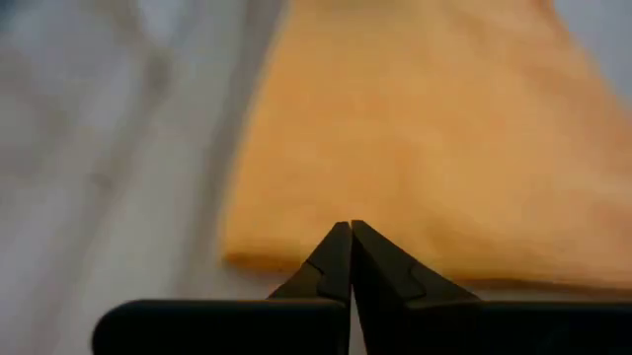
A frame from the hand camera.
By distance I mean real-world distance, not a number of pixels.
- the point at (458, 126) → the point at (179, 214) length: 0.150m
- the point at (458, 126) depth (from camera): 0.171m
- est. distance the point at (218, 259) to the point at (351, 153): 0.079m
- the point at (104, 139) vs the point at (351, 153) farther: the point at (104, 139)
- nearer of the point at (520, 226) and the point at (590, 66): the point at (520, 226)
